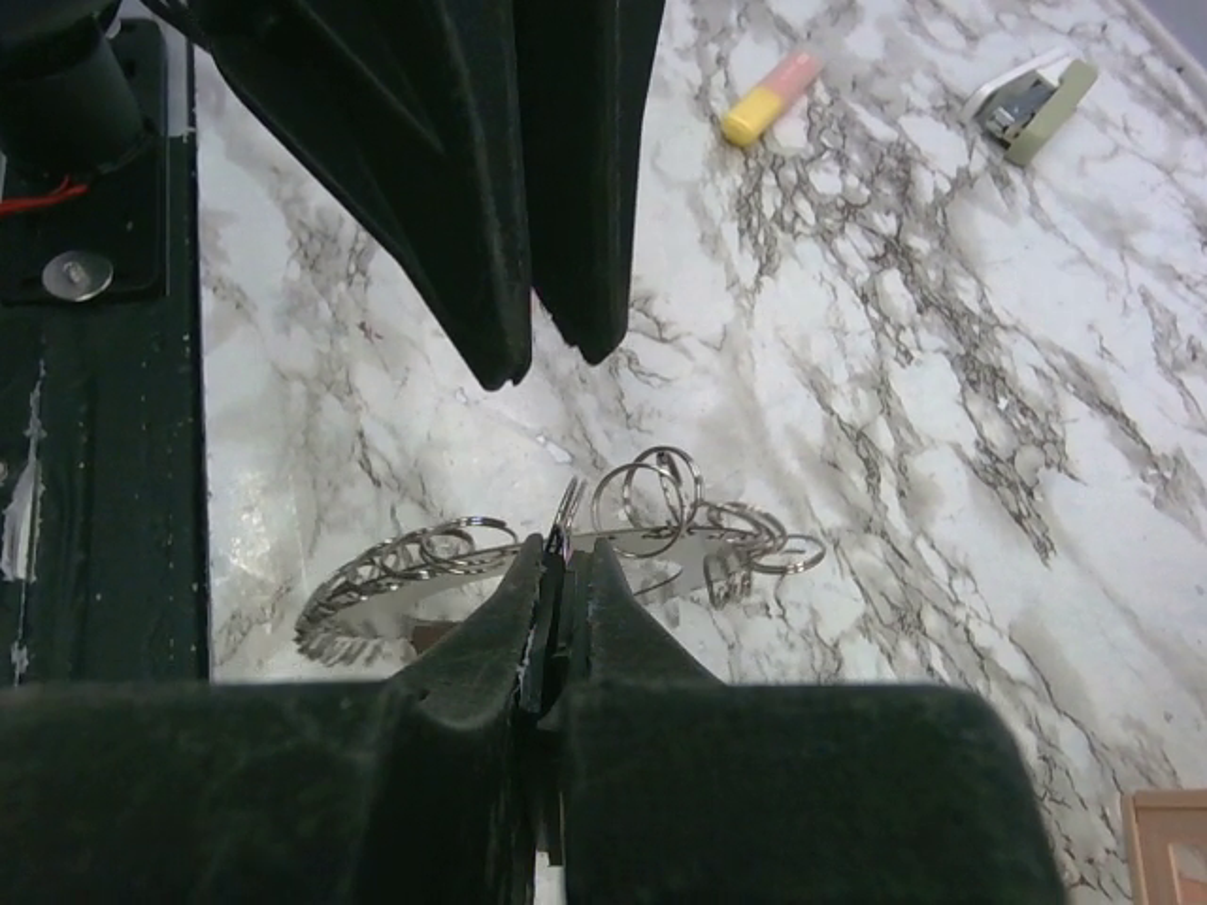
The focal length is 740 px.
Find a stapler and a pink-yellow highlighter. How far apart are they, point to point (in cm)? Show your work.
Stapler: pixel (1028, 102), depth ≈ 48.5 cm
Pink-yellow highlighter: pixel (785, 83), depth ≈ 46.8 cm
Difference in the image plane ≈ 16.6 cm
Depth difference = 48.5 − 46.8 = 1.7 cm
Straight-line distance = √(difference in the image plane² + depth difference²) = √(16.6² + 1.7²) = 16.7 cm
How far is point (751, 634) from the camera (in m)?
0.320
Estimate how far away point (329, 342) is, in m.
0.355
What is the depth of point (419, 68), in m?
0.104
